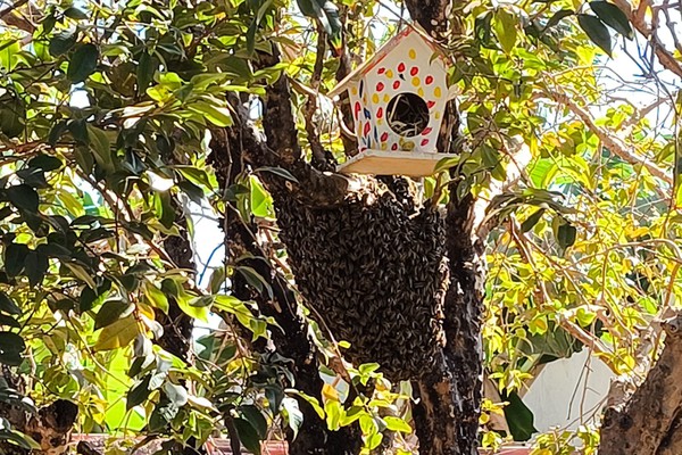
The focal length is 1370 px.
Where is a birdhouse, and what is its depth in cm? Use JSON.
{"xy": [398, 107], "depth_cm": 186.2}
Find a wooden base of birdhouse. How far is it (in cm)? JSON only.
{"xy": [392, 163], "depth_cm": 175.6}
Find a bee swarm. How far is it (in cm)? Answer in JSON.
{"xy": [373, 275], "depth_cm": 186.0}
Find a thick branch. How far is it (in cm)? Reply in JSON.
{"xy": [609, 138], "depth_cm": 217.2}
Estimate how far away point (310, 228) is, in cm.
184.9
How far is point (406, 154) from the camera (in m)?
1.761
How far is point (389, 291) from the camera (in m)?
1.870
